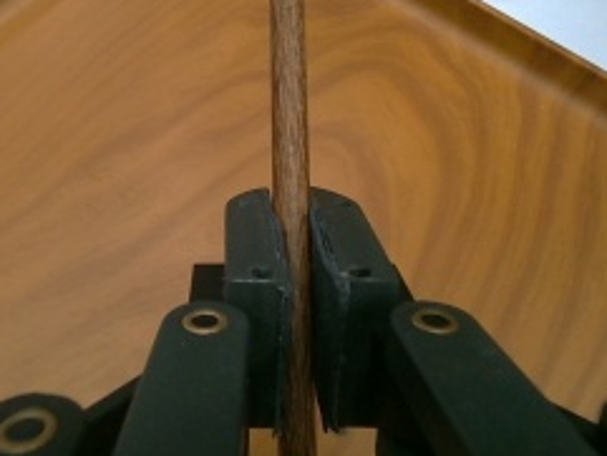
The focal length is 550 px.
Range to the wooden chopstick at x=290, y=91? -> 9.8 centimetres
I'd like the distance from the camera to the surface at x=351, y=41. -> 19.3 centimetres
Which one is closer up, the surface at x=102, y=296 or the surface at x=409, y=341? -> the surface at x=409, y=341
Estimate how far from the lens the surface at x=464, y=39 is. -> 20.0 centimetres
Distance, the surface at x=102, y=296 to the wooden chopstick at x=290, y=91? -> 8.3 centimetres
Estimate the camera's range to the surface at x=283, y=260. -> 8.5 centimetres
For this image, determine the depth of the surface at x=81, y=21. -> 17.8 centimetres
